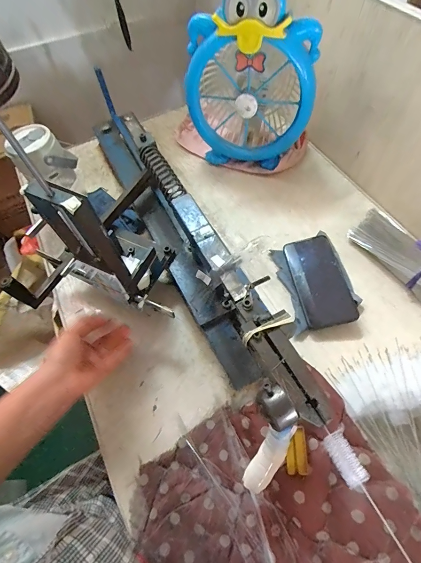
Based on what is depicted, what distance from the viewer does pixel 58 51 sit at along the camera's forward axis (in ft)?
2.83

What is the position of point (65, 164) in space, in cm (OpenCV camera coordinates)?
(-25.3, -20.3, 54.8)

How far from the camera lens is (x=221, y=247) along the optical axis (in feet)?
1.23

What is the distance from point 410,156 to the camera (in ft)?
1.64

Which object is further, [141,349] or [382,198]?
[382,198]

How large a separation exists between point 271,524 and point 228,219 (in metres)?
0.47

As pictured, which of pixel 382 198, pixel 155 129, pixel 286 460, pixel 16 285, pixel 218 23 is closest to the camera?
pixel 286 460

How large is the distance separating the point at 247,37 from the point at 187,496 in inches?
25.15

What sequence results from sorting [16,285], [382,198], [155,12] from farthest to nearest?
1. [155,12]
2. [382,198]
3. [16,285]

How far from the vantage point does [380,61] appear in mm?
480

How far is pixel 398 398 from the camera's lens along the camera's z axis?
1.244 feet

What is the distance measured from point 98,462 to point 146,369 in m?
0.15

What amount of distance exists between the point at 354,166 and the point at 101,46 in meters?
0.77

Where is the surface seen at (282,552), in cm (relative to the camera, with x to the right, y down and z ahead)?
(8.1, 30.5, 34.7)

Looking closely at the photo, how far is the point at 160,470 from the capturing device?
1.309 ft

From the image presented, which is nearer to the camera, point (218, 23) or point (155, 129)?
point (218, 23)

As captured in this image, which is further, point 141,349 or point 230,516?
point 141,349

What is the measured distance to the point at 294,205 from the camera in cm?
61.3

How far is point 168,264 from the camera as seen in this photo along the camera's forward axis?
1.637 ft

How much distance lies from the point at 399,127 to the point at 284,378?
0.45 meters

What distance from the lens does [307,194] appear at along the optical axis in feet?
2.05

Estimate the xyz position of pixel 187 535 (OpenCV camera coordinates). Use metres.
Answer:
(-0.027, 0.298, 0.362)

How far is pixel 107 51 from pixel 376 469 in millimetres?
1124
